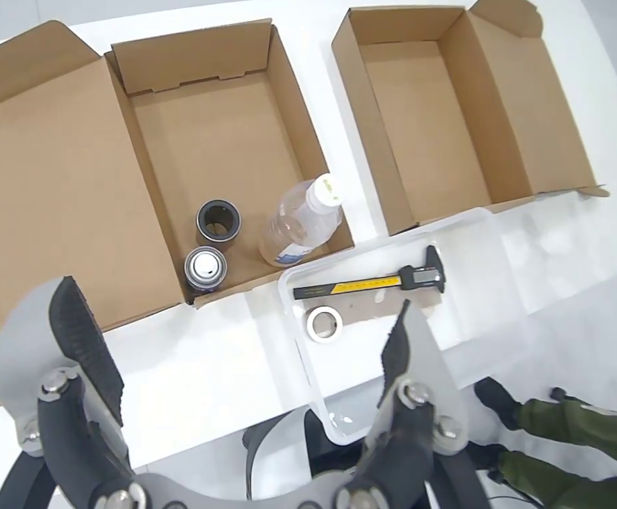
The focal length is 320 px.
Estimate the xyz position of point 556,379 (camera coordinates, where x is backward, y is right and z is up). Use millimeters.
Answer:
(-1525, 1118, -560)

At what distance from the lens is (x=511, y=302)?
1.472 feet

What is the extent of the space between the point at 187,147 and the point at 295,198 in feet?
0.698

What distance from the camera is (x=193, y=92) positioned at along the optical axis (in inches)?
17.77

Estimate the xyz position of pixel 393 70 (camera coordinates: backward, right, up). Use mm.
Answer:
(-571, 135, 296)

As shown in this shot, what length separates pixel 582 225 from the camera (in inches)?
25.72

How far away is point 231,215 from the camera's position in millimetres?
367

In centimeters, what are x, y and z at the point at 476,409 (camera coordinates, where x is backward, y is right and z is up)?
(-135.5, 69.1, -63.6)

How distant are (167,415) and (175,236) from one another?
23.0cm

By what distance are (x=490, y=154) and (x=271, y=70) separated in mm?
367

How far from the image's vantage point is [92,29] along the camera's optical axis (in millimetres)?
420

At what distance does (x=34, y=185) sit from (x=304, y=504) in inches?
17.01

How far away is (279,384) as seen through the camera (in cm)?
41.6

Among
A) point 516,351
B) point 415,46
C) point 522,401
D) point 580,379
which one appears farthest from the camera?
point 580,379

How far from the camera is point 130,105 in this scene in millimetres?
419

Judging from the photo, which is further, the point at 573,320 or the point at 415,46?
the point at 573,320

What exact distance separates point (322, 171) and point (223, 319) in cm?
23.0

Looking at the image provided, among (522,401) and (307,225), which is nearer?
(307,225)

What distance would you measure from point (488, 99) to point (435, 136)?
0.293ft

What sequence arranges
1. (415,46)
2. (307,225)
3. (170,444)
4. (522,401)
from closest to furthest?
(307,225) → (170,444) → (415,46) → (522,401)

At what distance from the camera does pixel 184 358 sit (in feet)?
1.252

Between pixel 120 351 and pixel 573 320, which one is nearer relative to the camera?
pixel 120 351

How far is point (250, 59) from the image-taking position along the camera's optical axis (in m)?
0.463
